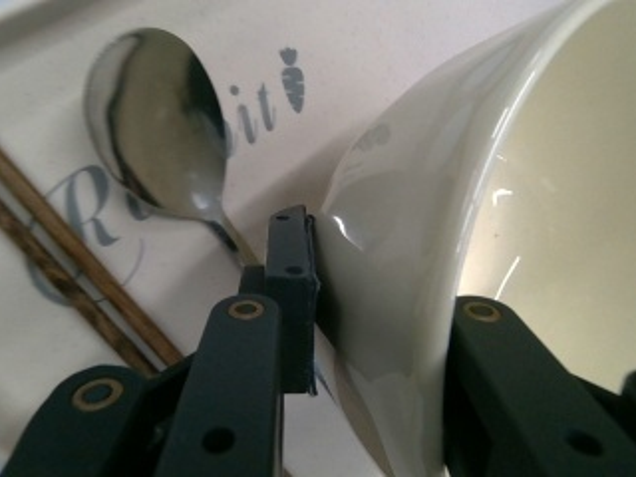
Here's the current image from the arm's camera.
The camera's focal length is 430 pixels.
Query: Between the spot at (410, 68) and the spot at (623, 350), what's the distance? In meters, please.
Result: About 0.127 meters
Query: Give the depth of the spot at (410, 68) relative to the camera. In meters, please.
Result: About 0.169 meters
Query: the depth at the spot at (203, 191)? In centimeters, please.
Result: About 12.2 centimeters
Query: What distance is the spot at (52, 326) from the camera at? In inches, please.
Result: About 4.2 inches
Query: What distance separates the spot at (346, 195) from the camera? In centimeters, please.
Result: About 9.5 centimeters
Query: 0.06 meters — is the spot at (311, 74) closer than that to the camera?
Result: Nope
